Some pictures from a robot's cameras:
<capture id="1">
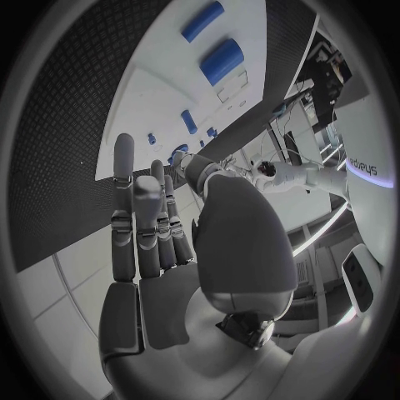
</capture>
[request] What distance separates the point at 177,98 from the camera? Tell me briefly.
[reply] 15.4 cm, roughly.
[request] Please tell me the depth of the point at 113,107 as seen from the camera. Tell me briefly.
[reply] Depth: 10.6 cm.
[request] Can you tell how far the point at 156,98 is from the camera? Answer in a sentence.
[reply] It's about 13.1 cm away.
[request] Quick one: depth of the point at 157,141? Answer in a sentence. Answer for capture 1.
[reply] It's roughly 23.5 cm from the lens.
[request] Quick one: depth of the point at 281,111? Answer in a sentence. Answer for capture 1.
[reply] It's about 49.3 cm away.
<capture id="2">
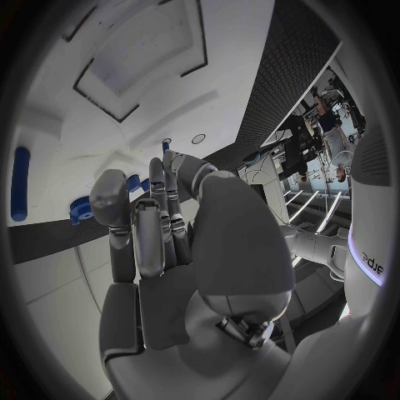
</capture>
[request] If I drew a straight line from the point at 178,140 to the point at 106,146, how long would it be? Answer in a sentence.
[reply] It's about 9.4 cm.
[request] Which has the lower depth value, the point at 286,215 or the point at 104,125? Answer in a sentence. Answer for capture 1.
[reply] The point at 104,125 is nearer the lens.
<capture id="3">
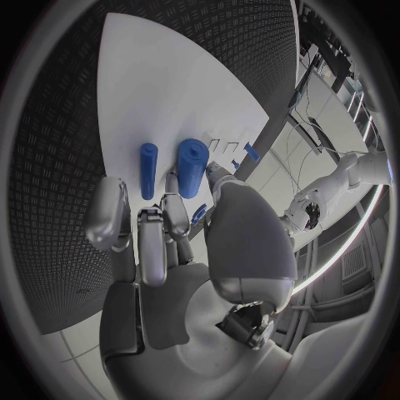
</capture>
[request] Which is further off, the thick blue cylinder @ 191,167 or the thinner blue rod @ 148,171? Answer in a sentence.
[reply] The thick blue cylinder is further.
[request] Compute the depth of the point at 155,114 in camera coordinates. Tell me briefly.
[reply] Looks like 7.5 cm.
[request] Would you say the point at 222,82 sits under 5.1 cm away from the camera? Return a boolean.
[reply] false
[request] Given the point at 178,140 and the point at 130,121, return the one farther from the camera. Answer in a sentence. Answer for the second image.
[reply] The point at 178,140, it's more distant.
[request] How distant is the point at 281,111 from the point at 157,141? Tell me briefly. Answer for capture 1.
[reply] Around 73.5 cm, point to point.
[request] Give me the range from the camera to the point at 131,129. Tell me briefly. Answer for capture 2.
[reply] 9.2 cm.
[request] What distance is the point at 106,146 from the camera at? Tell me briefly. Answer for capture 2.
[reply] Roughly 9.0 cm.
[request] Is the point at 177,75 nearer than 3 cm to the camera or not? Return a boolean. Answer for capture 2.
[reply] false
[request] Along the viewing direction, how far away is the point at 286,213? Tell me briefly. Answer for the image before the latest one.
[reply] 118.9 cm or so.
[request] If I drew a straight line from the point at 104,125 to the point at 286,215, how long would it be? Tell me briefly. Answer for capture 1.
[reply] Roughly 181.2 cm in a straight line.
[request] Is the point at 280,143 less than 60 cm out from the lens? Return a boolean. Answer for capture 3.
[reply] false
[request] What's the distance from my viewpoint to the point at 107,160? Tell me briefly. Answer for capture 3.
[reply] 6.9 cm, roughly.
